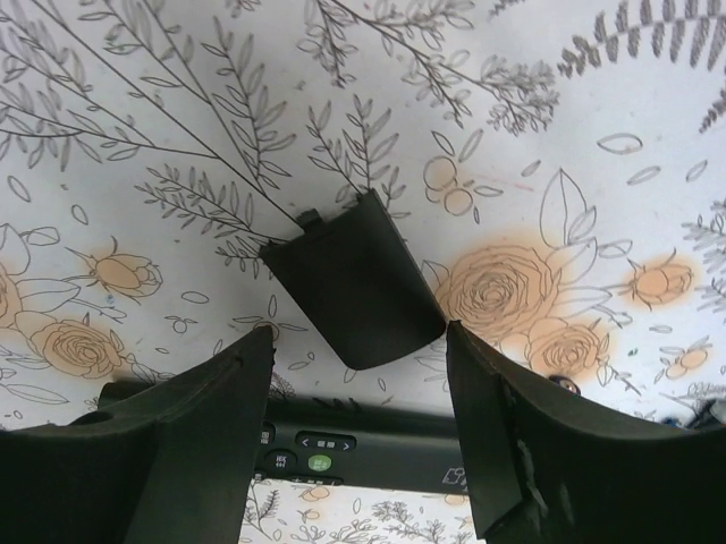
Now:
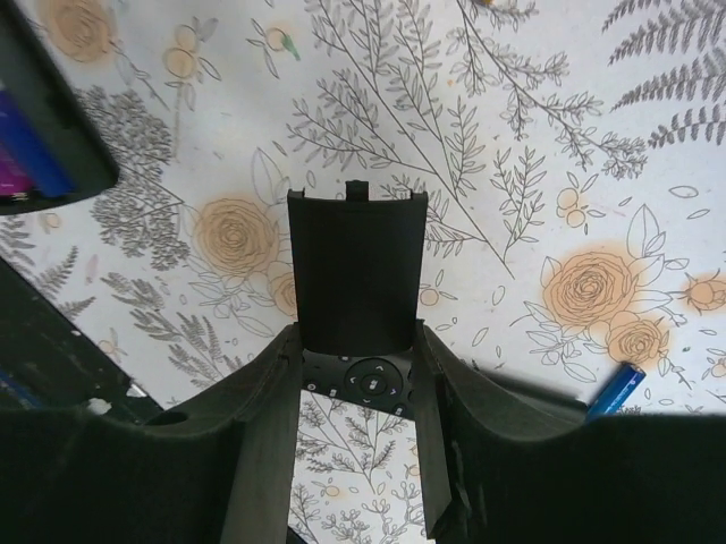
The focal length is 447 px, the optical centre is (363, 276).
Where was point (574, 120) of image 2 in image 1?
[428, 42]
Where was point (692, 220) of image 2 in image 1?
[635, 185]
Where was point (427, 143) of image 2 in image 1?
[186, 109]
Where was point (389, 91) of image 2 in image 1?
[86, 20]
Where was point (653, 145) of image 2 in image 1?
[568, 73]
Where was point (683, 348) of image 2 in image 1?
[629, 352]
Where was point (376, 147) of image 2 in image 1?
[103, 126]
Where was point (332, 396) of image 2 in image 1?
hidden
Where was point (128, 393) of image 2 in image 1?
out of view
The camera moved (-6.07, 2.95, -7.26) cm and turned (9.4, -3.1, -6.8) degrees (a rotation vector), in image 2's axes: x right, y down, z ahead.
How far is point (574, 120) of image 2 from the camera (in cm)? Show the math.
In image 1: (428, 42)
Lens distortion: small
Corrected for the turn = (428, 42) rotated by (-9.4, 3.1, 6.8) degrees = (469, 137)
Disparity in x = 469 - 574 = -105 px
Pixels from centre = 469 - 363 = 106 px
Depth = (focal length * move right - pixels from centre * move ahead) / disparity = (447 * (-6.07) - 106 * (-7.26)) / (-105) = (-2713.29 - (-769.56)) / (-105) = -1943.73 / (-105) = 18.5 cm
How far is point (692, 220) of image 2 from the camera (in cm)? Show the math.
In image 1: (635, 185)
Lens distortion: small
Corrected for the turn = (635, 185) rotated by (-9.4, 3.1, 6.8) degrees = (670, 292)
Disparity in y = 292 - 220 = 72 px
Pixels from centre = 292 - 276 = 16 px
Depth = (focal length * move down - pixels from centre * move ahead) / disparity = (447 * 2.95 - 16 * (-7.26)) / 72 = (1318.65 - (-116.16)) / 72 = 1434.81 / 72 = 19.9 cm
